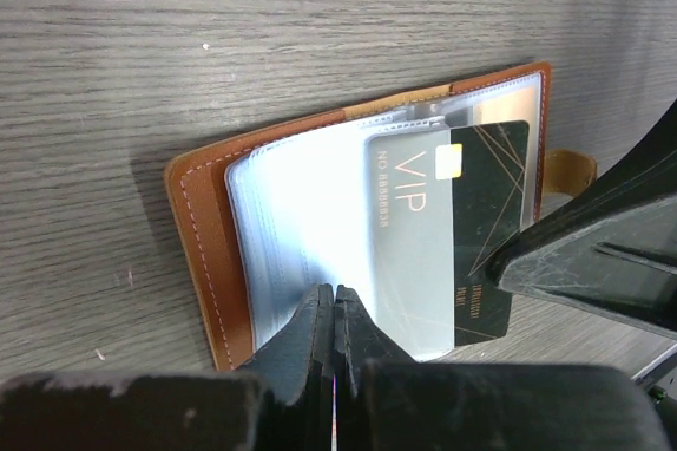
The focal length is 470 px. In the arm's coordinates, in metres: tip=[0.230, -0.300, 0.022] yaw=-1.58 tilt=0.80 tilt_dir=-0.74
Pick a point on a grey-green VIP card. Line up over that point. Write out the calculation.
Grey-green VIP card: pixel (447, 196)
Going straight down, the gripper lands at: (314, 285)
Error right in the picture ≈ 0.038 m
Error up in the picture ≈ 0.030 m
Picture right, in the arm's axes = (cos(yaw), sin(yaw)) = (cos(-1.58), sin(-1.58)) = (-0.009, -1.000)
Picture up, in the arm's axes = (-sin(yaw), cos(yaw)) = (1.000, -0.009)
Move = error right * picture right + error up * picture up = 0.038 * (-0.009, -1.000) + 0.030 * (1.000, -0.009) = (0.030, -0.038) m
Goal = tip + move = (0.230, -0.300) + (0.030, -0.038) = (0.260, -0.338) m
Length of the move = sqrt(0.030^2 + (-0.038)^2) = 0.048 m
Lined up to begin with (within 0.02 m)? 0.048 >= 0.02, so no
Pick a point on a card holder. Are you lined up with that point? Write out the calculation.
Card holder: pixel (195, 175)
Going straight down, the gripper lands at: (314, 285)
Error right in the picture ≈ -0.039 m
Error up in the picture ≈ 0.043 m
Picture right, in the arm's axes = (cos(yaw), sin(yaw)) = (cos(-1.58), sin(-1.58)) = (-0.009, -1.000)
Picture up, in the arm's axes = (-sin(yaw), cos(yaw)) = (1.000, -0.009)
Move = error right * picture right + error up * picture up = -0.039 * (-0.009, -1.000) + 0.043 * (1.000, -0.009) = (0.043, 0.039) m
Goal = tip + move = (0.230, -0.300) + (0.043, 0.039) = (0.273, -0.261) m
Length of the move = sqrt(0.043^2 + 0.039^2) = 0.058 m
Lined up (within 0.02 m)? 0.058 >= 0.02, so no
